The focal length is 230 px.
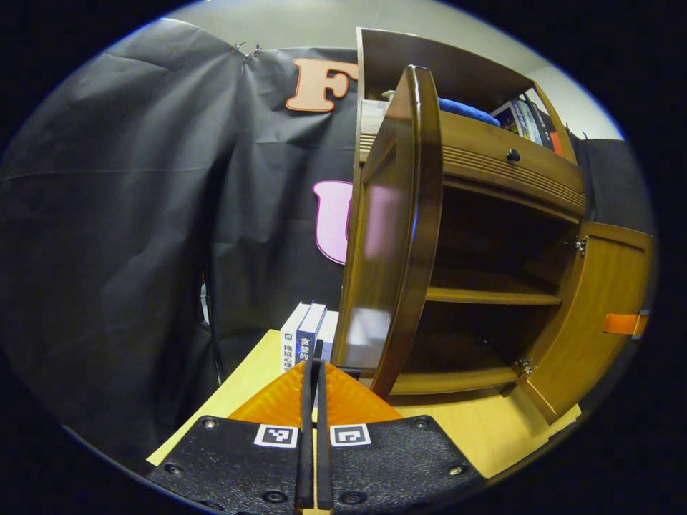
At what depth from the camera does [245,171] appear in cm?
35.6

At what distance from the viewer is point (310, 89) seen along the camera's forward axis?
1.163 feet

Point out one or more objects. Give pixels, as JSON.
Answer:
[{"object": "light wooden tabletop", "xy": [488, 436]}]

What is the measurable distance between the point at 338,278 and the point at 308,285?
0.061 meters

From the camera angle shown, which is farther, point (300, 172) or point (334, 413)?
point (300, 172)

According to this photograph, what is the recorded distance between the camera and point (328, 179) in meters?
0.409

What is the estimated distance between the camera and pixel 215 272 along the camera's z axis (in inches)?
14.33

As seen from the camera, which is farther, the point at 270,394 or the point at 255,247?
the point at 255,247

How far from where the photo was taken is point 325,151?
0.397 m

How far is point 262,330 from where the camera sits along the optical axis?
424 mm

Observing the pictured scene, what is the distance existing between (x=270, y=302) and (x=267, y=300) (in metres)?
0.010

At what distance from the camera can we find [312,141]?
0.388 metres

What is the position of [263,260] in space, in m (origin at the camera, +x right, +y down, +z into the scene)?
(-0.145, 0.005, 0.400)

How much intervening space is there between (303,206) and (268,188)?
7.7 centimetres

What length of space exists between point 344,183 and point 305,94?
24.6cm

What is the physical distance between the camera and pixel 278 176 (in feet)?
1.250

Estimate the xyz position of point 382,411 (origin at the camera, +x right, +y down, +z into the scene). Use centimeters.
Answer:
(1.8, 7.1, 7.3)
